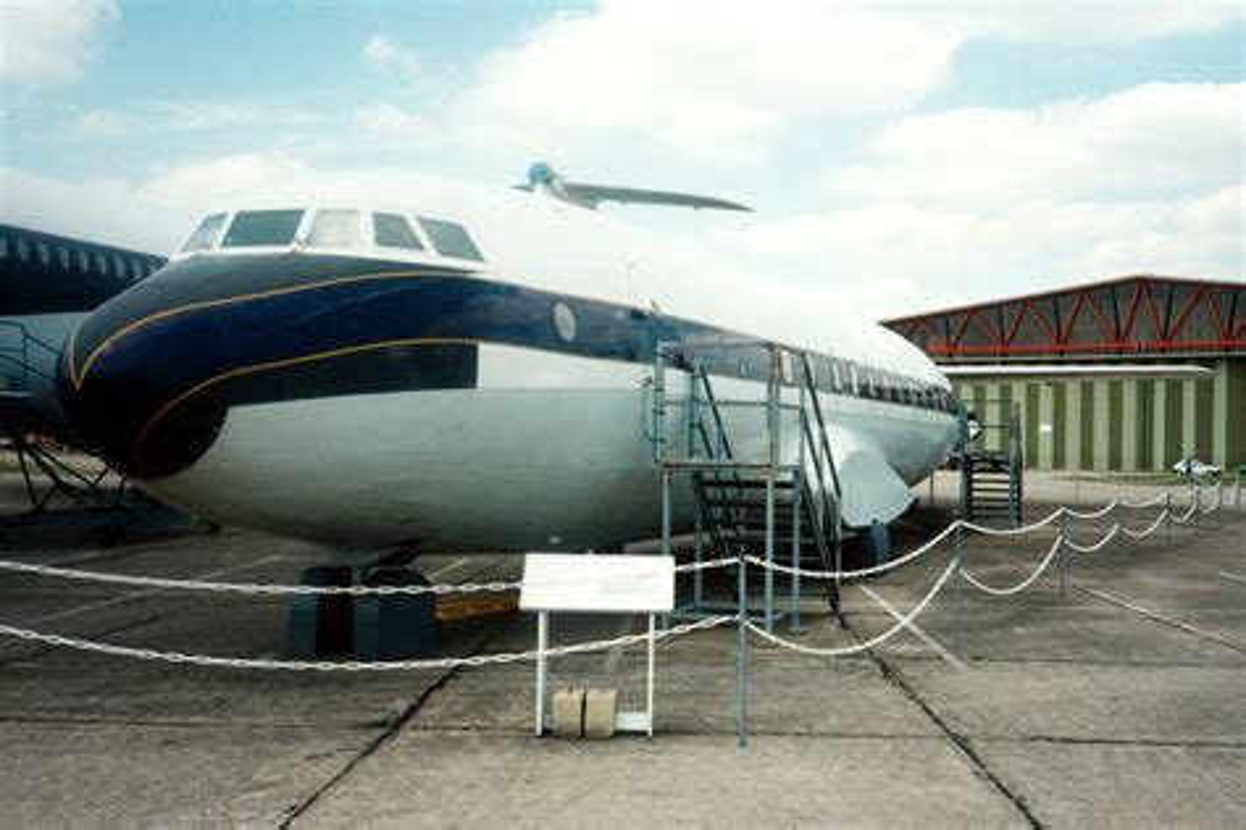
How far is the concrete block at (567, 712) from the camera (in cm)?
778.1
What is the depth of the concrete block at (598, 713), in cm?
776.2
